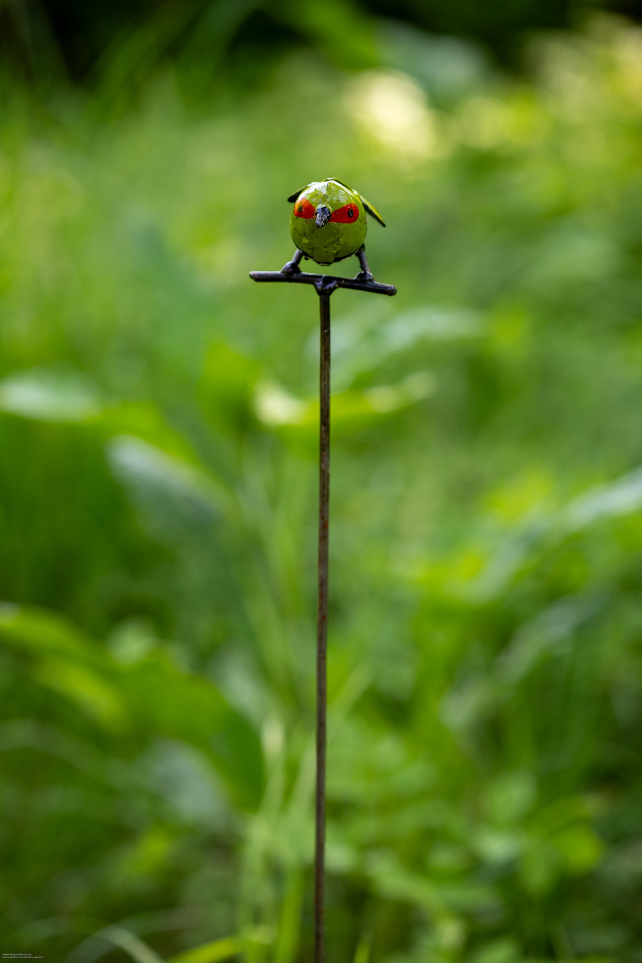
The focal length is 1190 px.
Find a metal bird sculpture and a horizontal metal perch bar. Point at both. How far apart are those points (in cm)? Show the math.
Metal bird sculpture: at (329, 224), depth ≈ 87.4 cm
Horizontal metal perch bar: at (322, 282), depth ≈ 86.9 cm
Difference across the image ≈ 4.4 cm
Depth difference = 87.4 − 86.9 = 0.5 cm
Distance = √(difference across the image² + depth difference²) = √(4.4² + 0.5²) = 4.4 cm
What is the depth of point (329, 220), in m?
0.873
